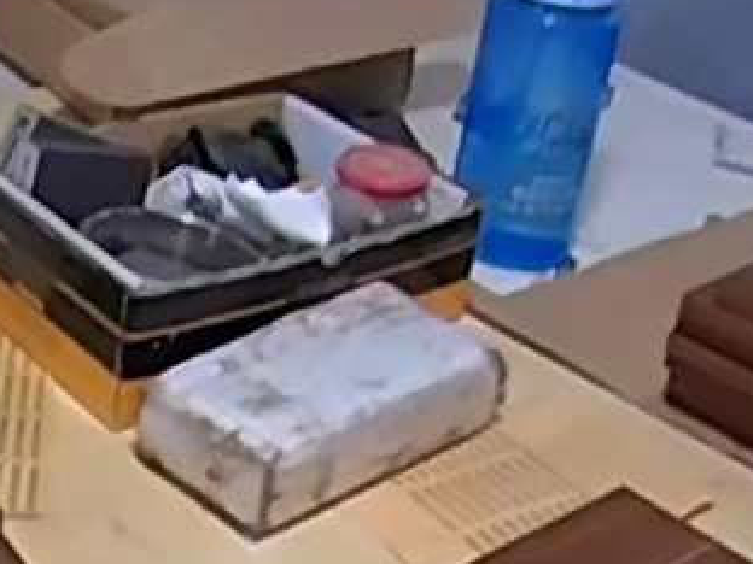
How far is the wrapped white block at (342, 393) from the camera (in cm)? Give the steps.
Opposite edges: (170, 477), (472, 332)
Real span ≈ 20.3 cm
Span in pixels = √((472 − 170)² + (477 − 332)²) = 335 px
Focal length ≈ 1580 px
Distance = focal length × real span / span in pixels = 1580 × 20.3 / 335 = 95.7 cm
